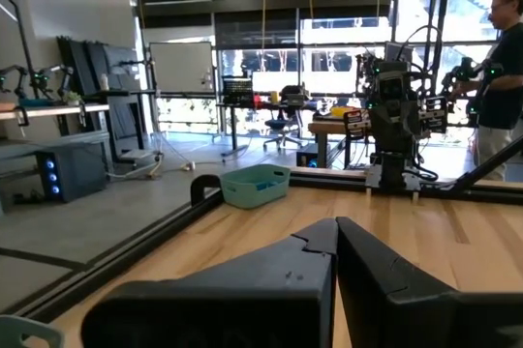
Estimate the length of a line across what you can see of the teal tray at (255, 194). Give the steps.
True size: about 15.7 cm
Edges: (223, 195), (288, 177)
Size in pixels = sqrt((288 - 223)^2 + (195 - 177)^2) = 67 px
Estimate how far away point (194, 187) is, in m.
0.734
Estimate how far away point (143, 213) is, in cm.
269.2
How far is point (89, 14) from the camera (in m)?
4.059
